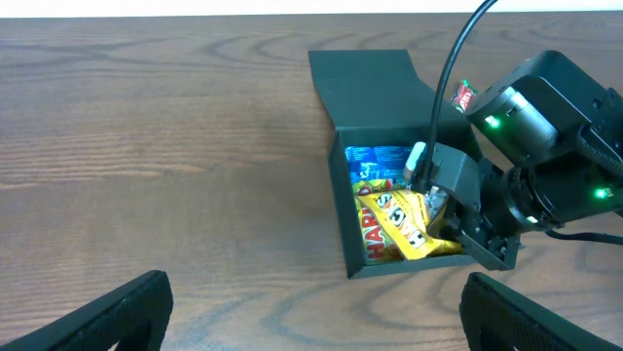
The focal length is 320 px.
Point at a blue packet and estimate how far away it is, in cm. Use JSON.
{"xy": [375, 162], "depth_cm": 46.1}
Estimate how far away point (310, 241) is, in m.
0.423
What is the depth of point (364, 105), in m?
0.507
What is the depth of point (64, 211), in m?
0.410
